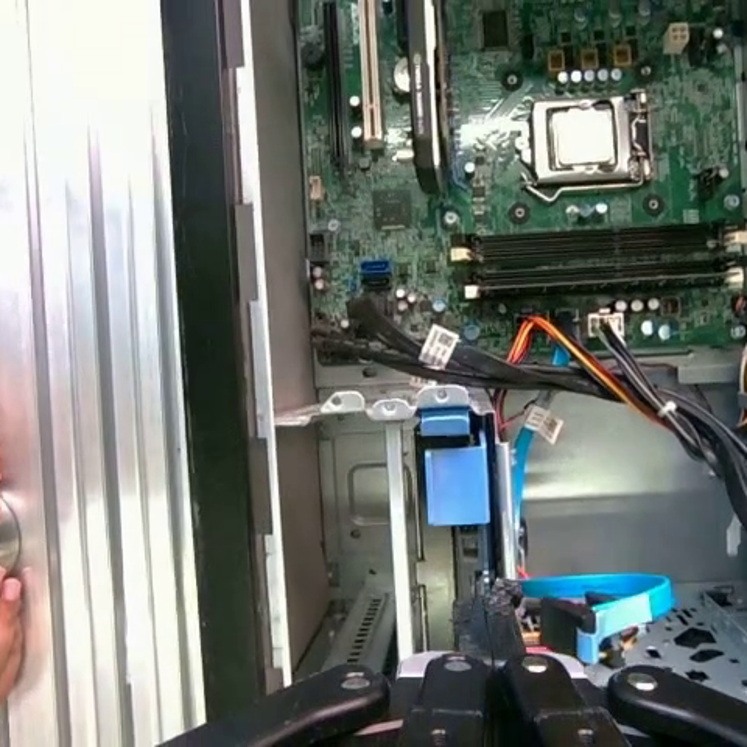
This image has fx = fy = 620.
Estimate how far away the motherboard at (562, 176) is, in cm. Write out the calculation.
True span: about 24.4 cm
Edges: (305, 176), (741, 176)
Apparent span = 741 - 305 = 436 px
Depth = focal length * true span / apparent span = 620 * 24.4 / 436 = 34.7 cm
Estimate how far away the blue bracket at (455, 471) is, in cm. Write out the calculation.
True span: about 4.0 cm
Edges: (450, 408), (461, 525)
Apparent span = sqrt((461 - 450)^2 + (525 - 408)^2) = 118 px
Depth = focal length * true span / apparent span = 620 * 4.0 / 118 = 21.0 cm
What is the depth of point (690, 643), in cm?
31.0
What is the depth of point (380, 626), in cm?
30.6
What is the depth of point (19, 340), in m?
0.375
